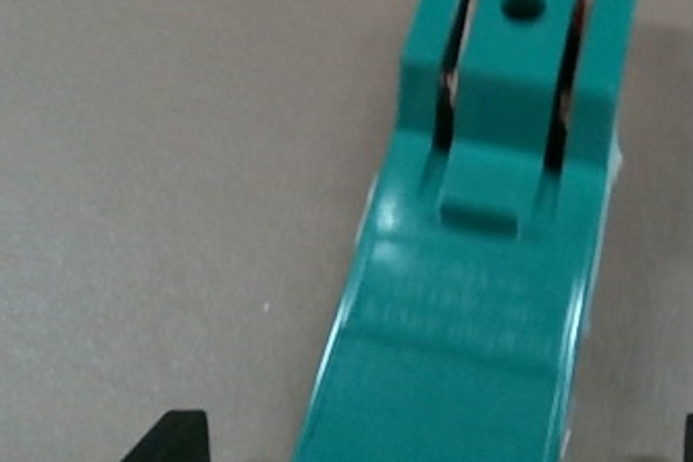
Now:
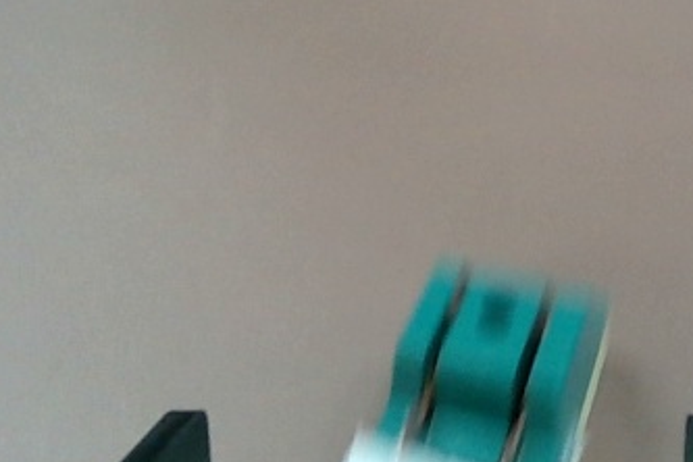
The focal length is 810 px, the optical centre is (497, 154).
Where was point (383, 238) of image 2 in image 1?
out of view
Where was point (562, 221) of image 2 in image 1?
out of view
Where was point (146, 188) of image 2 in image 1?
out of view
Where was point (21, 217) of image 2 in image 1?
out of view
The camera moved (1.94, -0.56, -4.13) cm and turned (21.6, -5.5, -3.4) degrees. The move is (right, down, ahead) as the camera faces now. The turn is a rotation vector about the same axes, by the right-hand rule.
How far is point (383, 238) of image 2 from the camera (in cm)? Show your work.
In image 1: out of view, so can't triangulate
Depth by eye ≈ 27.8 cm
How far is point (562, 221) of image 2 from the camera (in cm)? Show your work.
In image 1: out of view, so can't triangulate
Depth by eye ≈ 28.1 cm
